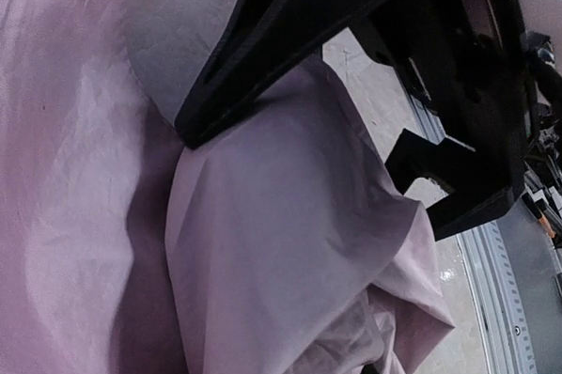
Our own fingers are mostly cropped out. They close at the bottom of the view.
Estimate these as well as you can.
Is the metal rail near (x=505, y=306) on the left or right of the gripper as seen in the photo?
Should be right.
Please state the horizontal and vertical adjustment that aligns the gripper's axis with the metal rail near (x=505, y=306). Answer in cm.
The sideways and vertical offset from the gripper's axis to the metal rail near (x=505, y=306) is 20.2 centimetres right and 12.3 centimetres down.
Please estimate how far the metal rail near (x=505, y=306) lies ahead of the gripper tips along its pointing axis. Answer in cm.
Approx. 14.4 centimetres.
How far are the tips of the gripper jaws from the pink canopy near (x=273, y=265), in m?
The fingertips are 0.039 metres from the pink canopy near (x=273, y=265).
